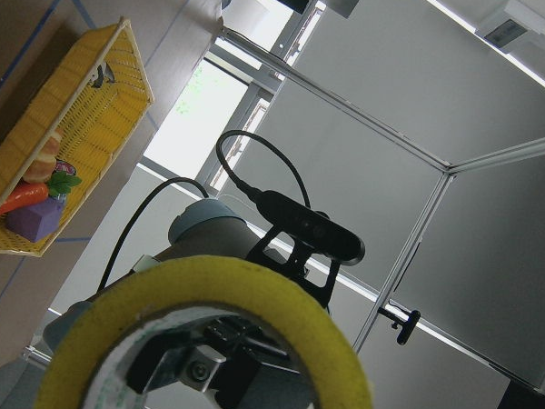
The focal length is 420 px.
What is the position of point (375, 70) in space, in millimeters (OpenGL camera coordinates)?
(569, 740, -2334)

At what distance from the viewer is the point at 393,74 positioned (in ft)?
7.71

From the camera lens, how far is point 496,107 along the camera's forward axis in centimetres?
244.9

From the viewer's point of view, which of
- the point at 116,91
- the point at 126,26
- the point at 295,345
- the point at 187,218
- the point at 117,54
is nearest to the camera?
the point at 295,345

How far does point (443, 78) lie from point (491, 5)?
0.41 metres

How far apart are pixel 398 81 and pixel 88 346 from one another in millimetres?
2473

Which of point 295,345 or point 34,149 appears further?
point 34,149

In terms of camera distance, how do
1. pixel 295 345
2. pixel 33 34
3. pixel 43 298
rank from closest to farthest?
1. pixel 295 345
2. pixel 33 34
3. pixel 43 298

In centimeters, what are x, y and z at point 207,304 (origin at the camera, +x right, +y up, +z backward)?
(-1.8, -2.7, -11.5)

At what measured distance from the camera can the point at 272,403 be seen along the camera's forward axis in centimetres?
22.8

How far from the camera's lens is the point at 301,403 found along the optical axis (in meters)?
0.25

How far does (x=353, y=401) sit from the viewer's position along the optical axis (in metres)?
0.11

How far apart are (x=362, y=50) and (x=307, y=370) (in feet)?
7.98

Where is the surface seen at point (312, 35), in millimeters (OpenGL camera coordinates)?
(217, 902, -2270)

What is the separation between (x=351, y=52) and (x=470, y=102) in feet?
2.48

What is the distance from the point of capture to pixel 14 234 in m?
0.67

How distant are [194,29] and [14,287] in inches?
27.82

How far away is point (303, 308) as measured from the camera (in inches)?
4.39

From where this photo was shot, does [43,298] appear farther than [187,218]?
Yes

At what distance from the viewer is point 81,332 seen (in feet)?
0.38

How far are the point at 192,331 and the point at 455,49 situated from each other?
8.652ft

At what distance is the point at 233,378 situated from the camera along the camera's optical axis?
0.21 m

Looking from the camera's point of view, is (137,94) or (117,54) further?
(137,94)
